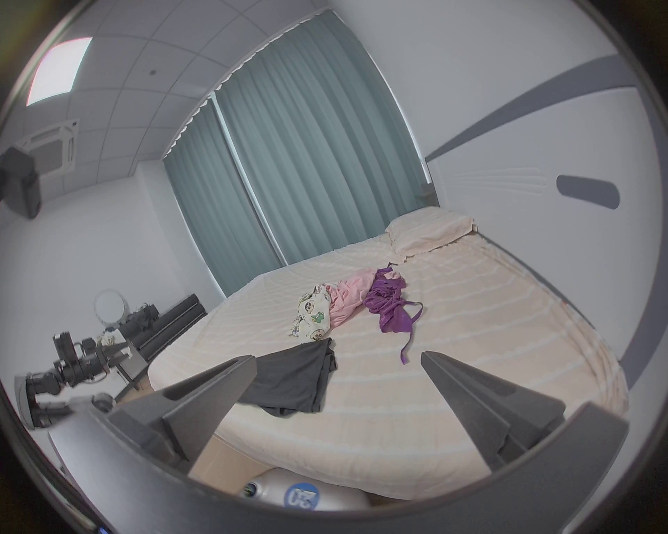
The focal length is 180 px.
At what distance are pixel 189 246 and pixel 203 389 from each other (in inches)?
132.04

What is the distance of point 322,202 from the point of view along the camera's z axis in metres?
1.793

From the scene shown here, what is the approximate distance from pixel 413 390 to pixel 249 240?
2391 millimetres

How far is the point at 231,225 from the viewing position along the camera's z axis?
2.205 m

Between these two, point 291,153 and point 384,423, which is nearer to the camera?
point 384,423

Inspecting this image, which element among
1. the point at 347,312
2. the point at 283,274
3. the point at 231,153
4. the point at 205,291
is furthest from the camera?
the point at 205,291

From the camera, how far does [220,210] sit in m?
2.153

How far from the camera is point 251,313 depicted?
39.88 inches

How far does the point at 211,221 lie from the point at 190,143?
48.90 inches

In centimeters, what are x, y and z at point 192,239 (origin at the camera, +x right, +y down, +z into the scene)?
(-235.3, -47.1, 252.6)

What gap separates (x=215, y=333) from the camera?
92.7cm

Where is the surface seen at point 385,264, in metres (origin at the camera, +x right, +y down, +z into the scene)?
(0.253, -0.014, 0.861)

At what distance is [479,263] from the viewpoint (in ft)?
1.748

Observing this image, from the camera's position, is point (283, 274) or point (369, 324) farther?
point (283, 274)

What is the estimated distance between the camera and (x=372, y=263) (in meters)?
0.951

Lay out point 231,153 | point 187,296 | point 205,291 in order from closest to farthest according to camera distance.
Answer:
1. point 231,153
2. point 187,296
3. point 205,291

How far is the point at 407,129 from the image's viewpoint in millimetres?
1302

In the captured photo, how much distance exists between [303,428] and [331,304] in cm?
38.3

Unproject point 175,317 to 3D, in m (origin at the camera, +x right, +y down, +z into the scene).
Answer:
(-2.257, 0.707, 2.002)

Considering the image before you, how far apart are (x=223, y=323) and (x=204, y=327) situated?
0.719 feet

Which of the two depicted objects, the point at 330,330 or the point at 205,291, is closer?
the point at 330,330

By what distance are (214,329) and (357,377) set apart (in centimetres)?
103.8

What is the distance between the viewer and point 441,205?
1117 mm
